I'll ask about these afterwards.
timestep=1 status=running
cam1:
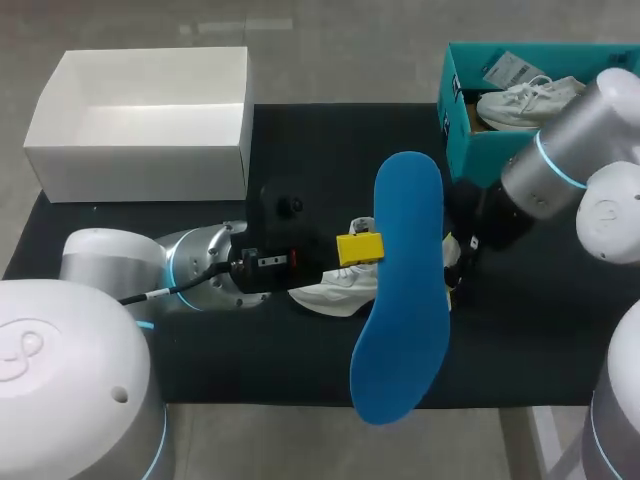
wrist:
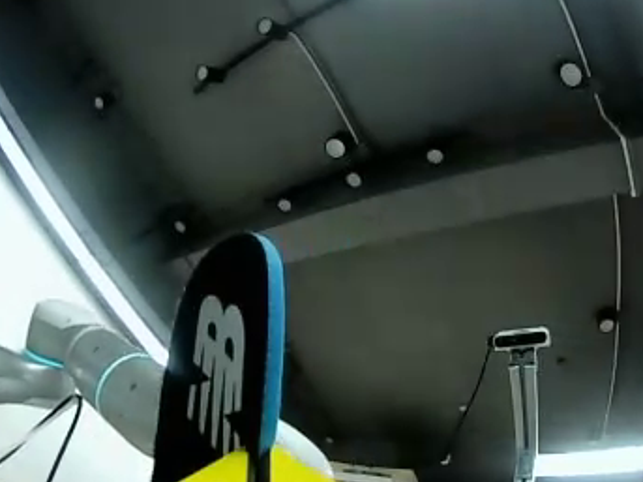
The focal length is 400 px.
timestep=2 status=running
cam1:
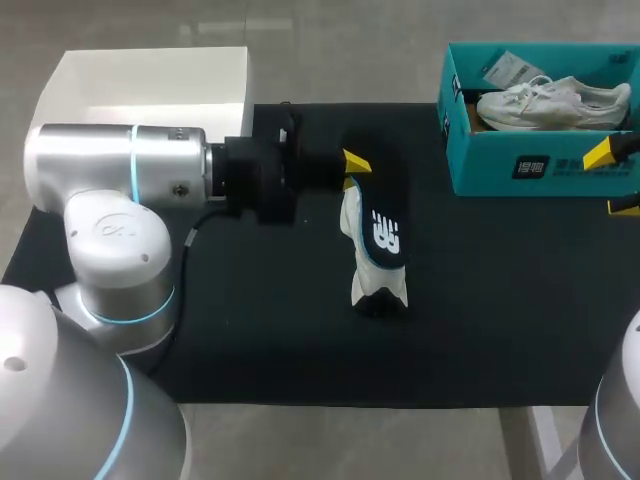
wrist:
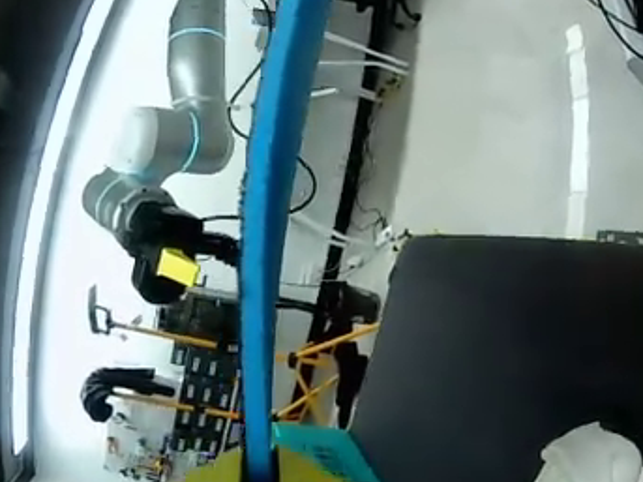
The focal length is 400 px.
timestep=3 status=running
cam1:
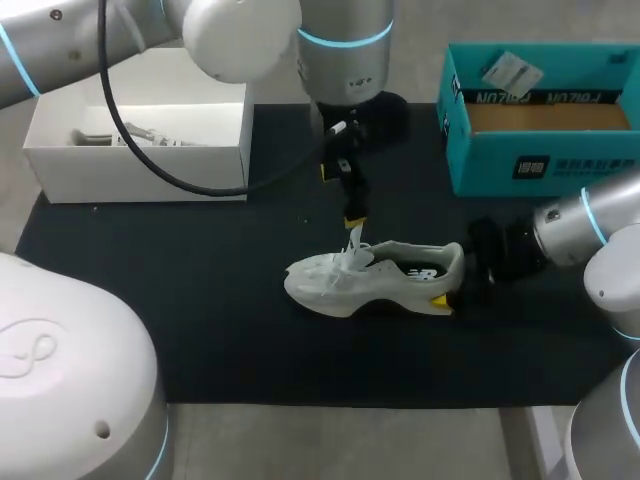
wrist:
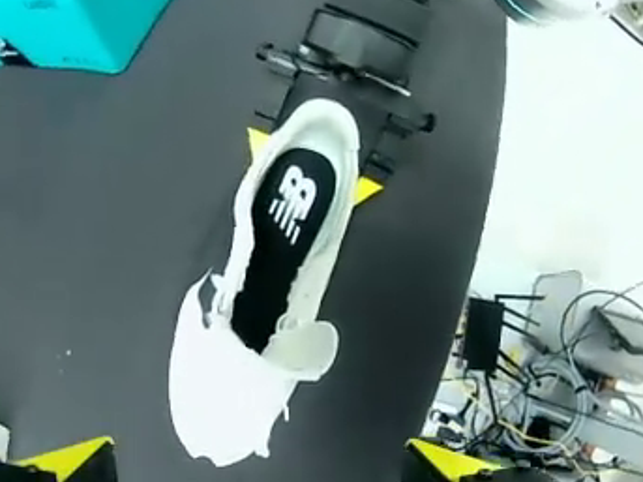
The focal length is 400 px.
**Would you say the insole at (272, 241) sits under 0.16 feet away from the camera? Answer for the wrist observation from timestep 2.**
no

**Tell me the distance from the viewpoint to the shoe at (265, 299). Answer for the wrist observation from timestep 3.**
1.0 feet

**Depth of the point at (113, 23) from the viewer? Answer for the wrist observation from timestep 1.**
7.8 feet

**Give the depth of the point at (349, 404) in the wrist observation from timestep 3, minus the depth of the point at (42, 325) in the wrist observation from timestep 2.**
-7.6 feet

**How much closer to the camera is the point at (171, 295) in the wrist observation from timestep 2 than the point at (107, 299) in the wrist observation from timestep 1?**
7.4 feet

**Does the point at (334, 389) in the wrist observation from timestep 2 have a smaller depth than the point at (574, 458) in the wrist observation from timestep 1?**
no

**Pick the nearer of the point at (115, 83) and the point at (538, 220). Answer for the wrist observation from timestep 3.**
the point at (115, 83)

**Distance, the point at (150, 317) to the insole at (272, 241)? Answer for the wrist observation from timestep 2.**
10.0 feet

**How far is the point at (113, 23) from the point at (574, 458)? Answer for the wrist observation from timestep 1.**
13.7 feet

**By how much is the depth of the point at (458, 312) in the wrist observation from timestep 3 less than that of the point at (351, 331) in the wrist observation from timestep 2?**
7.6 feet

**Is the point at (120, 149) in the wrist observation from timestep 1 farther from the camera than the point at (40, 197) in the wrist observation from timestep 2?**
yes

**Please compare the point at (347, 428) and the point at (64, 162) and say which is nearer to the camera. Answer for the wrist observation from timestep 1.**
the point at (64, 162)

